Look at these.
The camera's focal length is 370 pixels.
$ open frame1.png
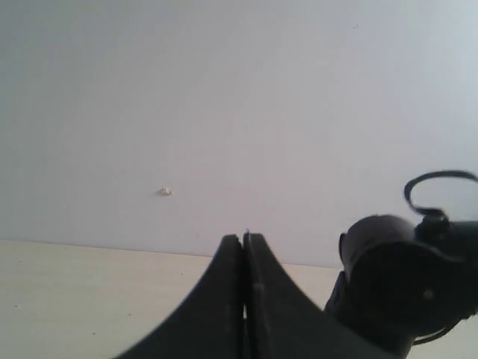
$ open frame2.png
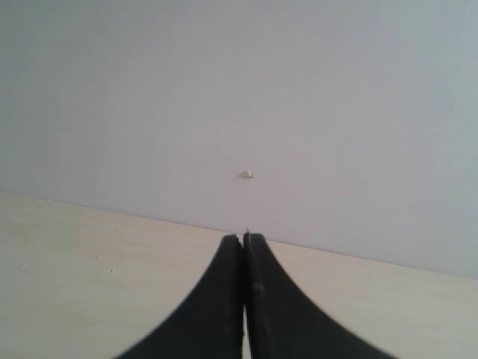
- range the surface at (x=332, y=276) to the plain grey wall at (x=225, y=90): 36.7 centimetres
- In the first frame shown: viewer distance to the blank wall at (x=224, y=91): 67.3 centimetres
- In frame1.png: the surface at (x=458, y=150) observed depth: 87.1 centimetres
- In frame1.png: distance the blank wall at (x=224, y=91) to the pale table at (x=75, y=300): 41.4 centimetres
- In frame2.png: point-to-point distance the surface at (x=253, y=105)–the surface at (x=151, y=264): 29.3 centimetres
